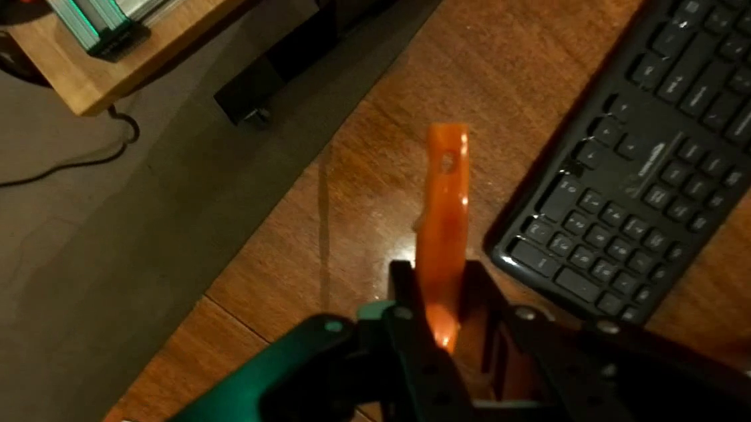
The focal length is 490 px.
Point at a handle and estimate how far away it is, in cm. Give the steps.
Position in the image: (444, 199)
Edges: (416, 235), (466, 239)
Size in the image = √((466 - 416)² + (239 - 235)²) = 50 px
Physical size ≈ 1.5 cm
Depth = focal length · physical size / size in the image = 490 · 1.5 / 50 = 14.7 cm
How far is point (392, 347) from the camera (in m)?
0.108
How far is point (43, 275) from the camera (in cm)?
117.8
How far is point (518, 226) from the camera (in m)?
0.366
